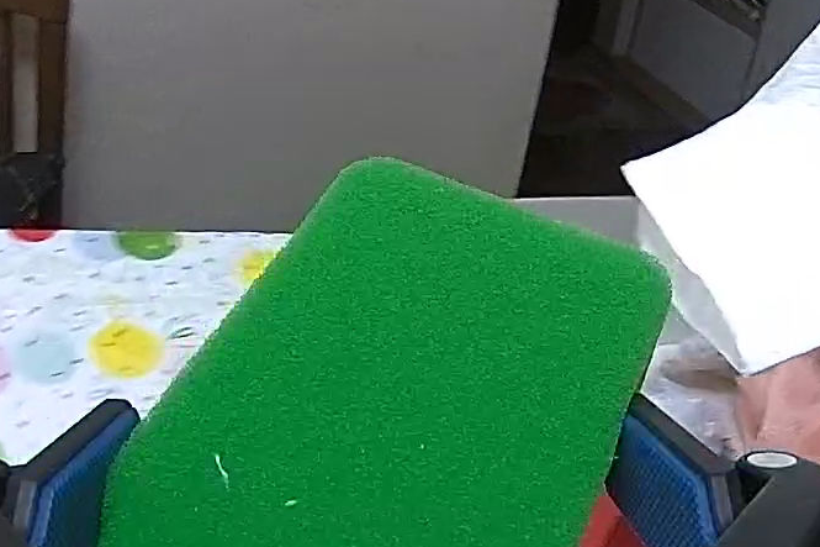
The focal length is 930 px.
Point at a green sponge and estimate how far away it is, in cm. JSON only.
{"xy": [371, 471], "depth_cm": 13.1}
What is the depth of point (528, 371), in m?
0.144
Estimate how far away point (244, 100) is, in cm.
132.3
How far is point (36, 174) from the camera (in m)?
1.111
